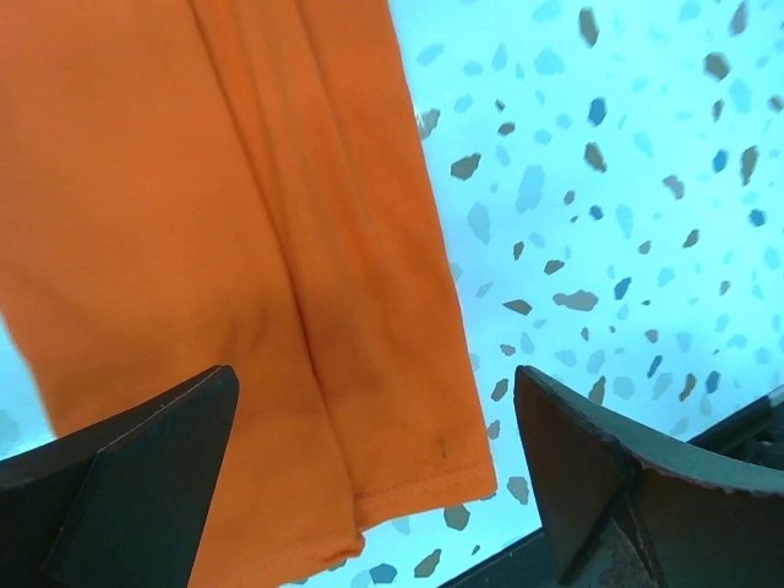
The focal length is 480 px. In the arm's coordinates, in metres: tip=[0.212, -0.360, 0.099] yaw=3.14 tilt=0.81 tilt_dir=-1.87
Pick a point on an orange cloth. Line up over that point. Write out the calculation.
Orange cloth: pixel (216, 201)
Going straight down, the gripper lands at: (330, 339)
Gap right in the picture ≈ -0.049 m
Gap up in the picture ≈ 0.061 m
Picture right, in the arm's axes = (cos(yaw), sin(yaw)) = (cos(3.14), sin(3.14)) = (-1.000, 0.002)
Picture up, in the arm's axes = (-sin(yaw), cos(yaw)) = (-0.002, -1.000)
Move = gap right × picture right + gap up × picture up = -0.049 × (-1.000, 0.002) + 0.061 × (-0.002, -1.000) = (0.049, -0.061) m
Goal = tip + move = (0.212, -0.360) + (0.049, -0.061) = (0.261, -0.421) m
Length of the move = √(0.049² + (-0.061)²) = 0.078 m
Lined up to begin with (within 0.02 m)? 0.078 ≥ 0.02, so no
